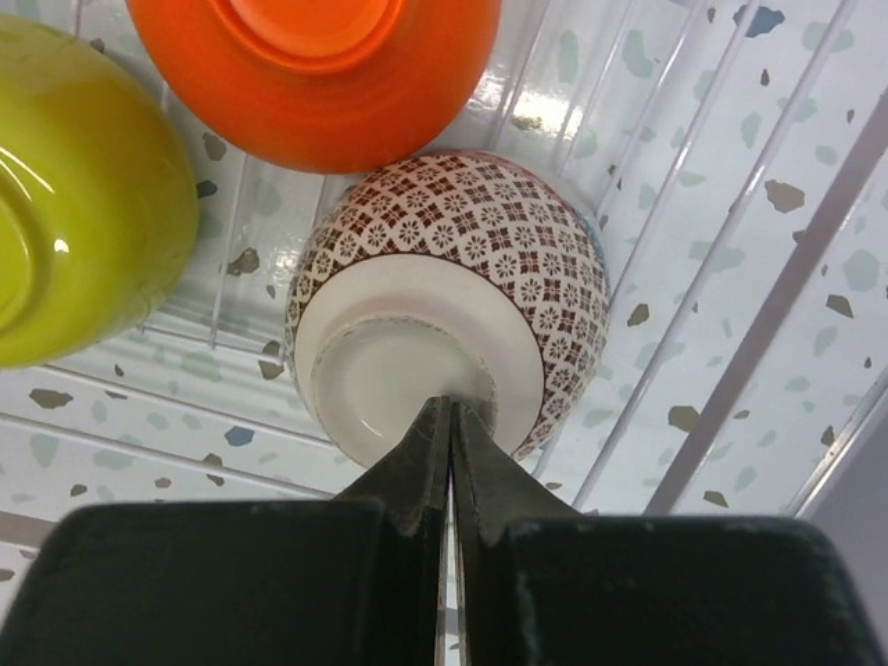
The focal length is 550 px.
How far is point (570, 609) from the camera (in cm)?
3.0
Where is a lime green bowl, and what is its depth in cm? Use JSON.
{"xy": [97, 179], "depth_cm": 15.0}
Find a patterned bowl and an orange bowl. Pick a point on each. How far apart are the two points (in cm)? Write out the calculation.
Patterned bowl: pixel (451, 278), depth ≈ 14.2 cm
Orange bowl: pixel (335, 86), depth ≈ 14.1 cm
Difference across the image ≈ 5.8 cm
Depth difference = 14.2 - 14.1 = 0.1 cm
Total distance = √(difference across the image² + depth difference²) = √(5.8² + 0.1²) = 5.8 cm
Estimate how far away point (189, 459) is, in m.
0.276
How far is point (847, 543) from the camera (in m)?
0.319
